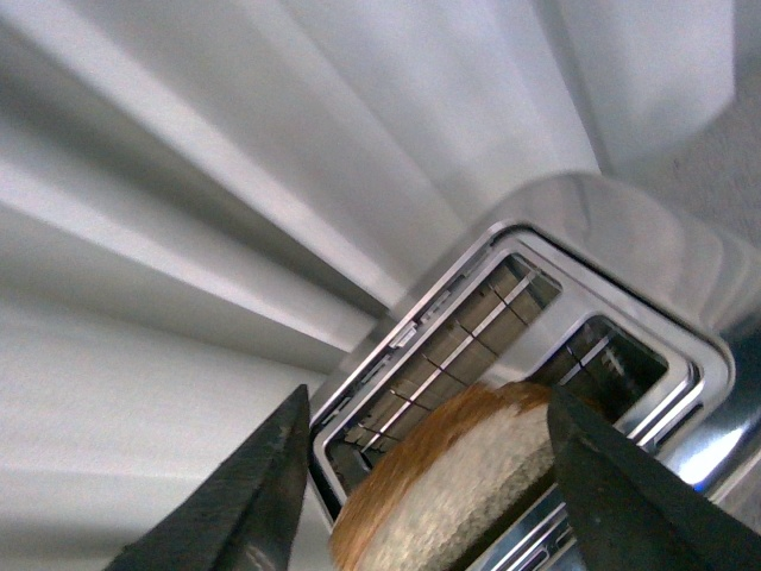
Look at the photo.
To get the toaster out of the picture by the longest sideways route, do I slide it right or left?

Left.

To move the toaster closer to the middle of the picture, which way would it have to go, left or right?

Left.

